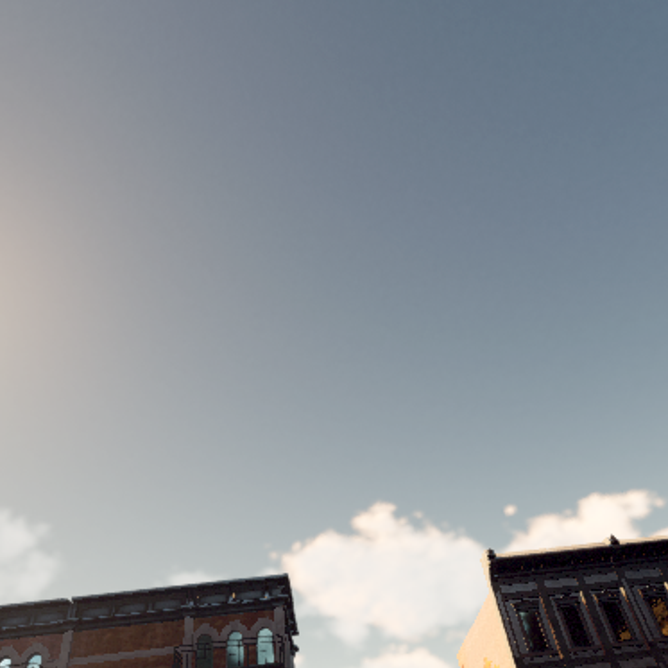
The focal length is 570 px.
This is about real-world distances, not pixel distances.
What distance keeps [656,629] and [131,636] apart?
19130 millimetres

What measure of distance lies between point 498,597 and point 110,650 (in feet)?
47.2

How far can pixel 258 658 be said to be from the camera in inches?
727

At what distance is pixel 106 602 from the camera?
63.7ft

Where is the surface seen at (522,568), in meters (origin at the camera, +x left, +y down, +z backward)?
(-7.44, 9.49, -23.44)

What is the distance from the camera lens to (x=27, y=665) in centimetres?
1826

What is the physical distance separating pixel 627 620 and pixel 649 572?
89.3 inches

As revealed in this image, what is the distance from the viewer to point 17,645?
60.7 feet

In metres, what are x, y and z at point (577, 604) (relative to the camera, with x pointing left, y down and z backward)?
(-9.33, 10.54, -22.72)

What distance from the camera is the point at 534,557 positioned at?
23.3 meters

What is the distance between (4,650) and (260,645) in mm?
8430

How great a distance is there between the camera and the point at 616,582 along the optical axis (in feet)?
75.9

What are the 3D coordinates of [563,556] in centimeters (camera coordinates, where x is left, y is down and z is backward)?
(-904, 893, -2338)

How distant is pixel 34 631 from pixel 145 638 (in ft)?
12.5

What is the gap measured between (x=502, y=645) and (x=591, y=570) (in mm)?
5481

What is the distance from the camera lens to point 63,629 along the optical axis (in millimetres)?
18668

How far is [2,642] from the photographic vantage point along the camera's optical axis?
18.6 meters

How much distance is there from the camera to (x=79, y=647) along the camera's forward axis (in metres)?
18.5
